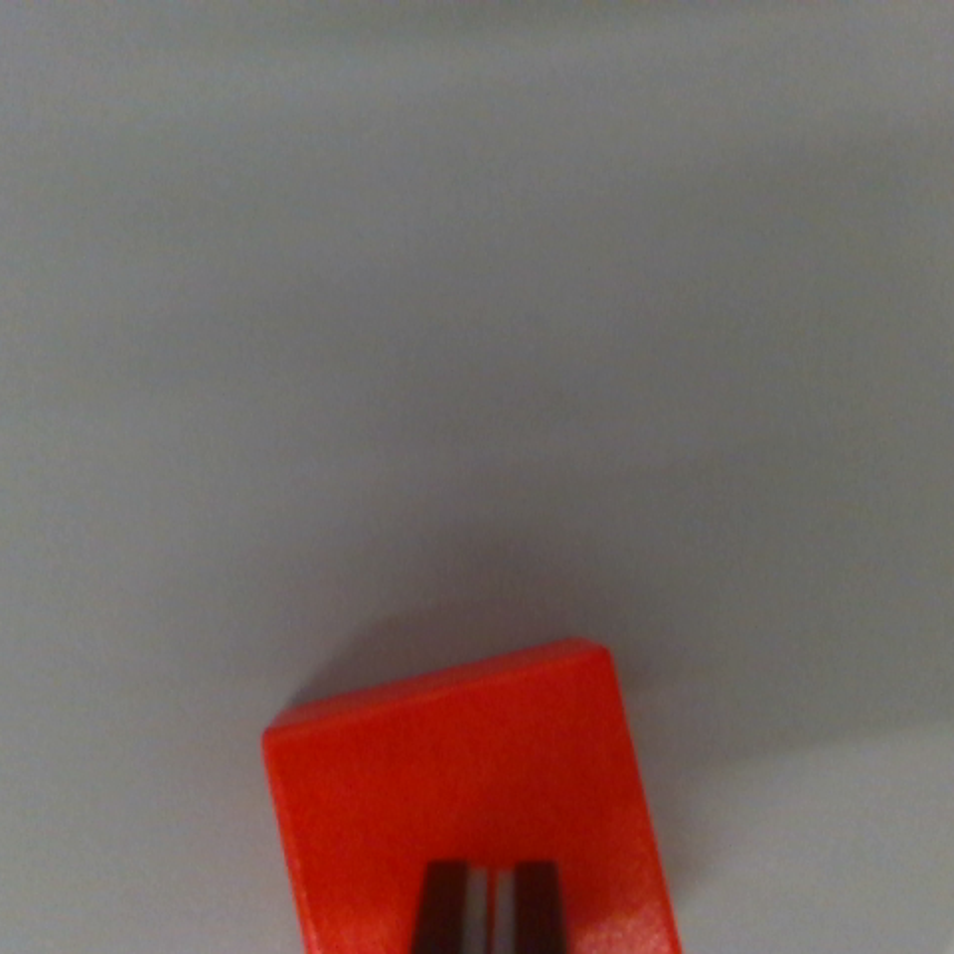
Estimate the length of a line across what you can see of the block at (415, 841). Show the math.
True size ≈ 4.4 cm
Edge pixels: (286, 870), (643, 792)
Apparent size = √((643 − 286)² + (870 − 792)²) = 365 px
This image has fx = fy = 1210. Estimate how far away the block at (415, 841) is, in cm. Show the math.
Depth = focal length × true size ÷ apparent size = 1210 × 4.4 ÷ 365 = 14.6 cm
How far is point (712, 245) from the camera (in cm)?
17.3
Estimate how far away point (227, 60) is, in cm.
16.8
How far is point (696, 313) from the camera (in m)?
0.17
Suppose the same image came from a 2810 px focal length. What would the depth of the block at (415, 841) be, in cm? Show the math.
Depth = focal length × true size ÷ apparent size = 2810 × 4.4 ÷ 365 = 33.9 cm
